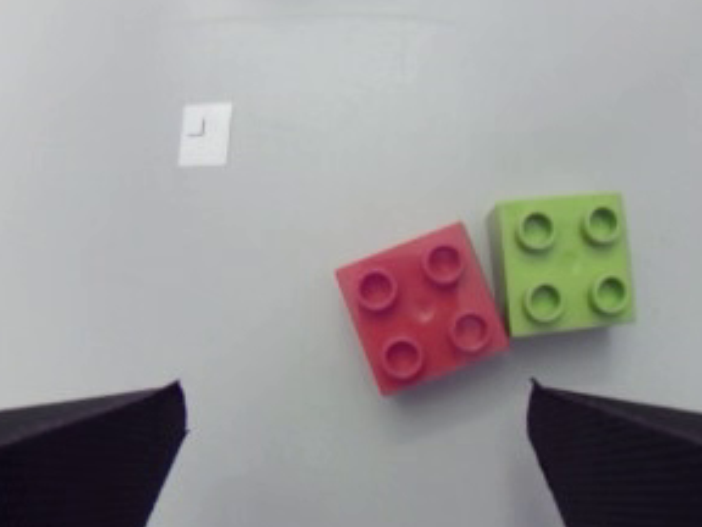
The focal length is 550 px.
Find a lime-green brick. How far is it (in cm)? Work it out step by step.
Position in the image: (559, 259)
Edge pixels: (555, 197), (572, 330)
Size in the image = sqrt((572 - 555)^2 + (330 - 197)^2) = 134 px
Physical size: about 3.1 cm
Depth = focal length * physical size / size in the image = 550 * 3.1 / 134 = 12.7 cm
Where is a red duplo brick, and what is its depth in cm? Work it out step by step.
Position in the image: (427, 308)
Edge pixels: (356, 333), (486, 284)
Size in the image = sqrt((486 - 356)^2 + (333 - 284)^2) = 139 px
Physical size: about 3.1 cm
Depth = focal length * physical size / size in the image = 550 * 3.1 / 139 = 12.3 cm
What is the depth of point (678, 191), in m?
0.137
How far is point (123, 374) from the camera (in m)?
0.148
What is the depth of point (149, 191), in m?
0.151
